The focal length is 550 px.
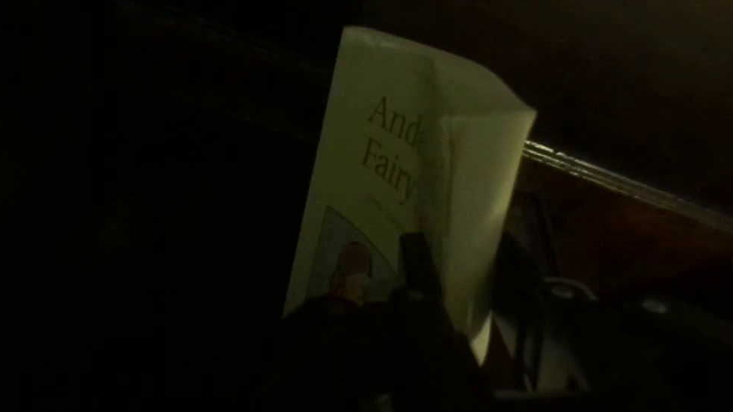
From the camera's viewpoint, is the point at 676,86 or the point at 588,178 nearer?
the point at 676,86

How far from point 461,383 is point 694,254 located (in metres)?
0.26

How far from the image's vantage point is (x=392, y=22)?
0.23 meters

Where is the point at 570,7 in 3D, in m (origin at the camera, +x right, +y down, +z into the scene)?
(0.081, -0.079, 0.218)

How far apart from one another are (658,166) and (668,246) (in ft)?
0.18

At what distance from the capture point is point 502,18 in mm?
223

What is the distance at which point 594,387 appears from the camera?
9.0cm

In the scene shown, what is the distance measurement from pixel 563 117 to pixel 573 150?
19 mm

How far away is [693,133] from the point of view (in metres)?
0.25

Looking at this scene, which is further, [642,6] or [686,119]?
[686,119]

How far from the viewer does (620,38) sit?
0.740 ft

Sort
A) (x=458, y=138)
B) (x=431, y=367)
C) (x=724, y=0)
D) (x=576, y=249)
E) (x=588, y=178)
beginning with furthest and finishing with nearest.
(x=576, y=249) → (x=588, y=178) → (x=724, y=0) → (x=458, y=138) → (x=431, y=367)

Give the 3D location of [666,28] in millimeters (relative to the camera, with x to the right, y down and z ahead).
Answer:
(120, -71, 222)

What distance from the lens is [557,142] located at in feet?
0.85

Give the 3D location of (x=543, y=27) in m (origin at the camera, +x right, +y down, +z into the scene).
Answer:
(0.072, -0.072, 0.224)

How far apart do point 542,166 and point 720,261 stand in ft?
0.40

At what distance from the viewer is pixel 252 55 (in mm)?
237

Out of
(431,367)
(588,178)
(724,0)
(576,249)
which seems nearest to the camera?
(431,367)

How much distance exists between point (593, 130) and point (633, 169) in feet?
0.10

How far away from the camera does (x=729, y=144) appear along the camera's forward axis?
254 millimetres

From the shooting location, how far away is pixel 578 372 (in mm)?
97

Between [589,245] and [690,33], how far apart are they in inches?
4.78
